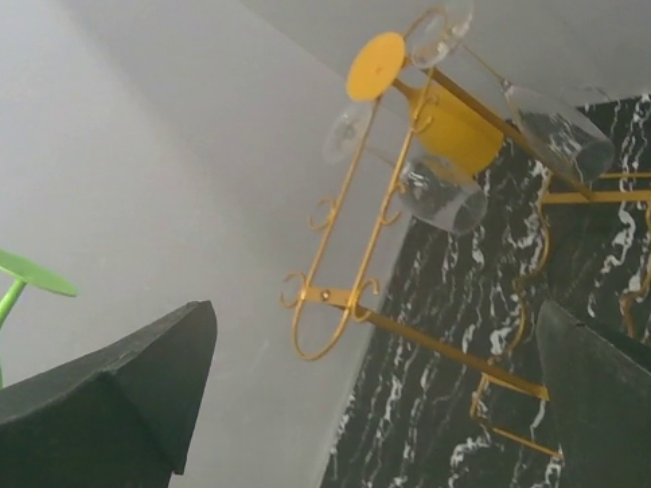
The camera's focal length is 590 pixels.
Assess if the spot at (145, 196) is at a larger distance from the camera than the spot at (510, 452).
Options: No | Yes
Yes
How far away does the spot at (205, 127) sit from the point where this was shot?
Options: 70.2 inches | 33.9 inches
33.9 inches
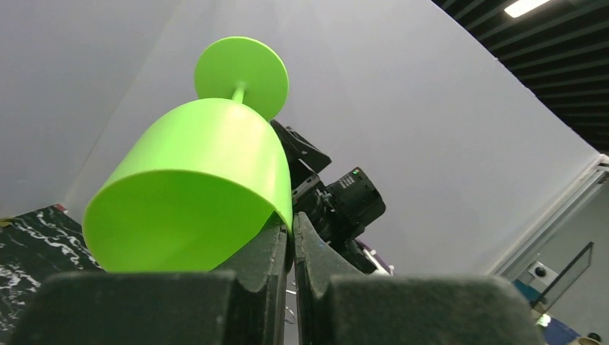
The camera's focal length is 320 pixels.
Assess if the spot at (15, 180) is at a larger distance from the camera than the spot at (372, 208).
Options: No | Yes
Yes
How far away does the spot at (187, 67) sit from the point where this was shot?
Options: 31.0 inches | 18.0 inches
31.0 inches
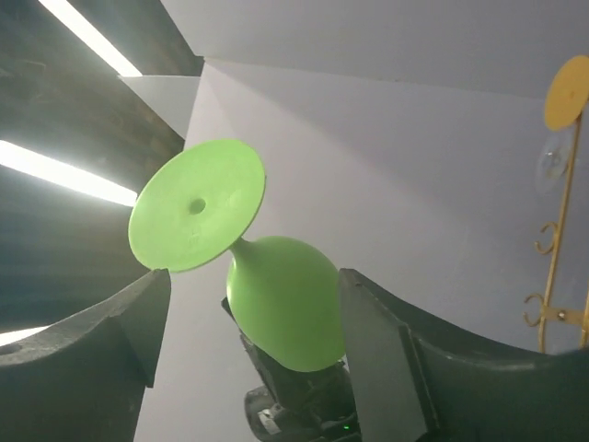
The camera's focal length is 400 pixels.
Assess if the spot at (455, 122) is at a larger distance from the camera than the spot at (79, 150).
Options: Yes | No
No
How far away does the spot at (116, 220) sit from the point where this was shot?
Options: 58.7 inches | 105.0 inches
105.0 inches
